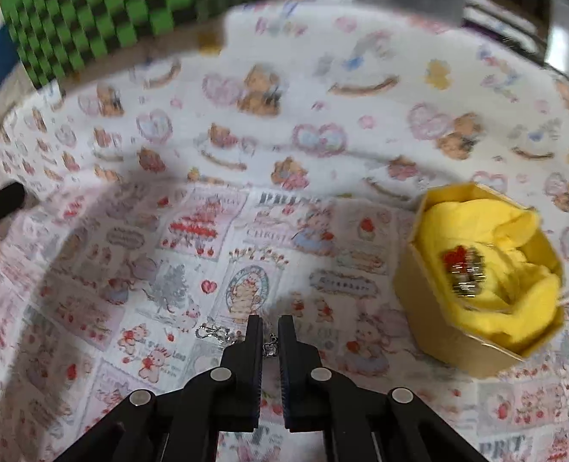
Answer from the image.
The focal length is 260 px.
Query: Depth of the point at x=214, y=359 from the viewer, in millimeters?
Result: Around 132mm.
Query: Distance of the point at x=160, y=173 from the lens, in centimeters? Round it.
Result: Around 23cm.
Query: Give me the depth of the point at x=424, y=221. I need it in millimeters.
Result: Around 139mm.
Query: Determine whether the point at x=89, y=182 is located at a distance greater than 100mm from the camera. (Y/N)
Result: Y.
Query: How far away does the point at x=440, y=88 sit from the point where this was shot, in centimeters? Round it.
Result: Around 12cm.
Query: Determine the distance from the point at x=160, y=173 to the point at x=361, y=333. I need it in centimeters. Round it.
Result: Around 22cm.
